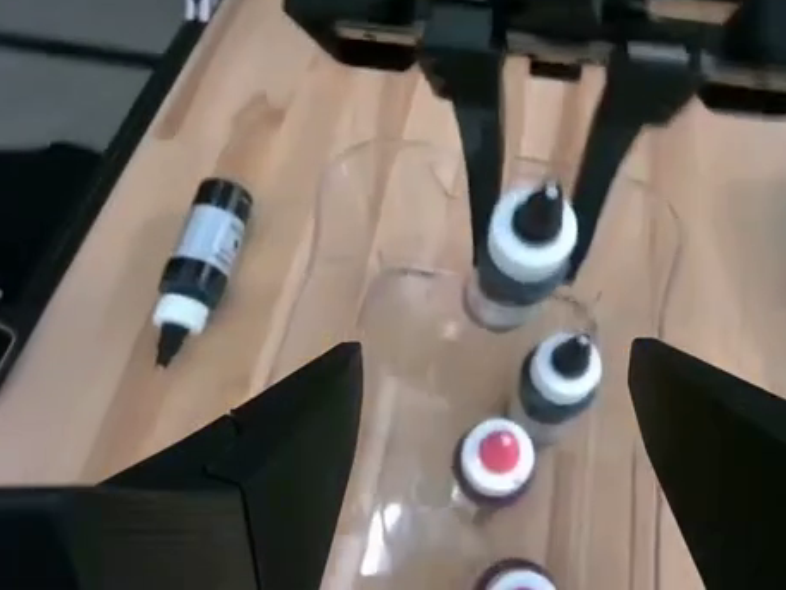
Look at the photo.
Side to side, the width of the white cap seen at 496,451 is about 0.03 m.
